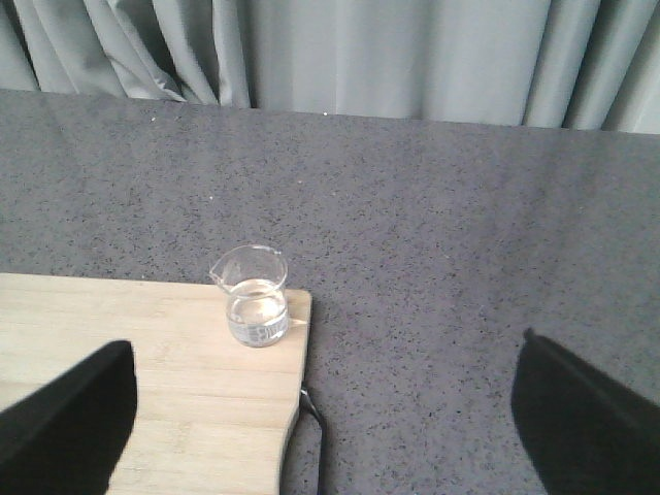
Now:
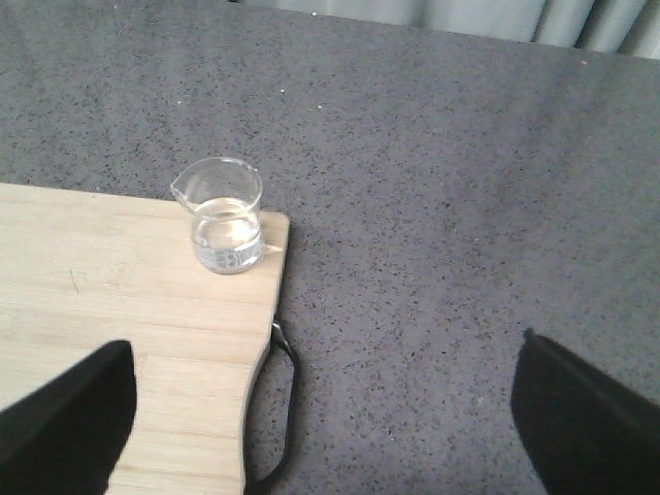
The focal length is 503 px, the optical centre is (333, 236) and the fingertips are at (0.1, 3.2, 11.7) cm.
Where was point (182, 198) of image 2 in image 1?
[219, 281]
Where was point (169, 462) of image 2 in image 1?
out of view
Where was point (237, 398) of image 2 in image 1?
[272, 459]
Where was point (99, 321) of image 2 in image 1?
[148, 393]
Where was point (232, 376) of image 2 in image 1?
[266, 439]
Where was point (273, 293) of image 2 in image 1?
[300, 362]
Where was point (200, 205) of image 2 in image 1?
[234, 287]
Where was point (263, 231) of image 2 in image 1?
[289, 307]
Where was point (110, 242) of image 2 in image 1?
[157, 324]
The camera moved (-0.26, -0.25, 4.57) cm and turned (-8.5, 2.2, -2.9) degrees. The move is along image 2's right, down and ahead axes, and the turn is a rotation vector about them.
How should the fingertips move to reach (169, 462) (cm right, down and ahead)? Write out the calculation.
In image 1: out of view, so can't triangulate
Depth ≈ 25.1 cm
Right of the camera ≈ -8.1 cm
Down from the camera ≈ 11.1 cm
Offset = (right, down, depth) − fingertips = (-8.1, 11.1, 25.1) − (0.1, 3.2, 11.7) = (-8.2, 7.9, 13.4) cm
Between the fingers? no
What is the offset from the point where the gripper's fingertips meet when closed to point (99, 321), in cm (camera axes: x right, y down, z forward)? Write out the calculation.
In image 1: (148, 393)
Lens distortion: small
Without the rotation = (148, 393) rotated by (8.5, -2.2, 2.9) degrees = (127, 306)
Parallax in x = 127 − 99 = 28 px
Pixels from centre = 127 − 333 = -206 px
Depth = (focal length × move right − pixels from centre × move ahead) ÷ parallax = (503 × (-0.26) − (-206) × 4.57) ÷ 28 = (-130.78 − (-941.42)) ÷ 28 = 810.64 ÷ 28 = 29.0 cm
Right of the camera ≈ -13.3 cm
Down from the camera ≈ 4.8 cm
Offset = (right, down, depth) − fingertips = (-13.3, 4.8, 29.0) − (0.1, 3.2, 11.7) = (-13.4, 1.6, 17.3) cm
Between the fingers? no
